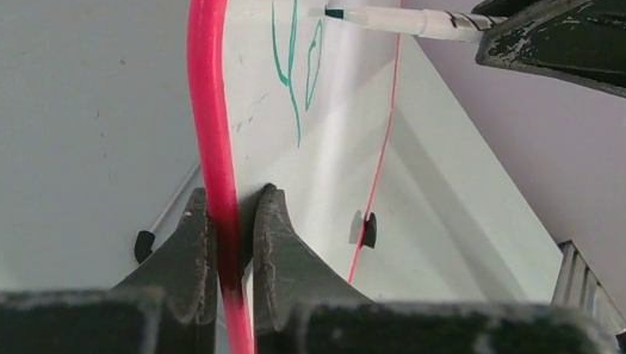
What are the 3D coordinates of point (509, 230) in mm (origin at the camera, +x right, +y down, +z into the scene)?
(260, 70, 737)

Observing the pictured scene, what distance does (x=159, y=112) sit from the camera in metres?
0.374

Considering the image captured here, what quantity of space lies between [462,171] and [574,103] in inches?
9.14

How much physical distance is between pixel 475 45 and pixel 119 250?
707 millimetres

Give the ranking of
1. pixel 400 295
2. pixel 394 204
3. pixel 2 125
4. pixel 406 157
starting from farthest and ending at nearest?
pixel 406 157 → pixel 394 204 → pixel 400 295 → pixel 2 125

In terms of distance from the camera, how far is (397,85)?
70.6 centimetres

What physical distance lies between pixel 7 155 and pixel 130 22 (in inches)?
6.64

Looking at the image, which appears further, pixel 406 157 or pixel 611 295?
pixel 611 295

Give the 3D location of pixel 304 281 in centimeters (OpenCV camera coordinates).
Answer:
(-0.2, 1.6, 8.3)

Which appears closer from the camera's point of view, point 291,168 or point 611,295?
point 291,168

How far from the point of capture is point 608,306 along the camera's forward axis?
2.856 ft

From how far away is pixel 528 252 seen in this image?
74.8cm

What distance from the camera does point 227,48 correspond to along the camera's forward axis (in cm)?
10.0

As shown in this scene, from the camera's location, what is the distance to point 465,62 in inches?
33.83

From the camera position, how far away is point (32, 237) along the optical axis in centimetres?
26.7

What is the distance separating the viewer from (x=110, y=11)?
1.258ft

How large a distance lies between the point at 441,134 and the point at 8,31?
0.569m

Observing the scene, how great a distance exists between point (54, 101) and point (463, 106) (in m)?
0.712

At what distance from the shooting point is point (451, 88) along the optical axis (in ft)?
2.898

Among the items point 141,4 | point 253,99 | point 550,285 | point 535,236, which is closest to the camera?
point 253,99

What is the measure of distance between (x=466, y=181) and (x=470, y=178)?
0.018m

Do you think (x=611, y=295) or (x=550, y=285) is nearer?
(x=550, y=285)

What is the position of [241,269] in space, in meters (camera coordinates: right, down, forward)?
(-0.013, 0.016, 0.089)
